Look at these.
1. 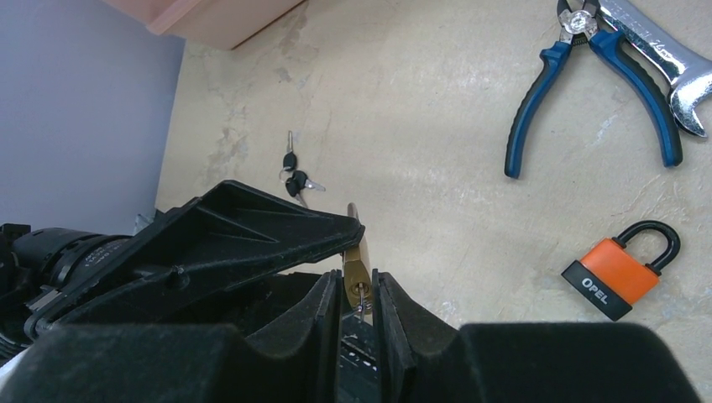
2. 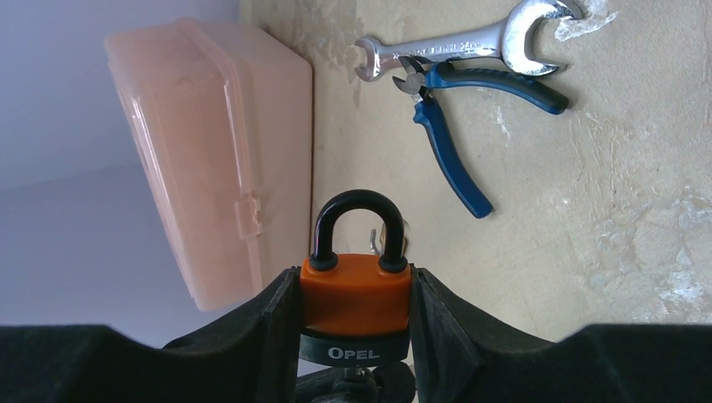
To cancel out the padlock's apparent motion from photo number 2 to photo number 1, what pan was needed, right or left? Right
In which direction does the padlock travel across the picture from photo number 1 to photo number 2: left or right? Left
